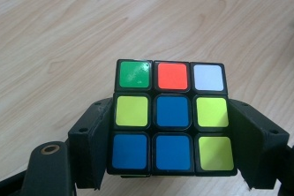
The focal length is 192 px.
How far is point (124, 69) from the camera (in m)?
0.092
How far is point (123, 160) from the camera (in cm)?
7.5
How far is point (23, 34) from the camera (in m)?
0.217
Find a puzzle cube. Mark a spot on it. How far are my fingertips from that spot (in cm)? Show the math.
Where the fingertips would meet: at (167, 118), depth ≈ 11.4 cm
Puzzle cube: at (171, 119), depth ≈ 8.3 cm
Forward = object depth - fingertip depth = 8.3 - 11.4 = -3.1 cm
Right of the fingertips ≈ -0.1 cm
Down from the fingertips ≈ -0.2 cm
Straight-line distance = √(forward² + right² + down²) = √((-3.1)² + (-0.1)² + (-0.2)²) = 3.1 cm
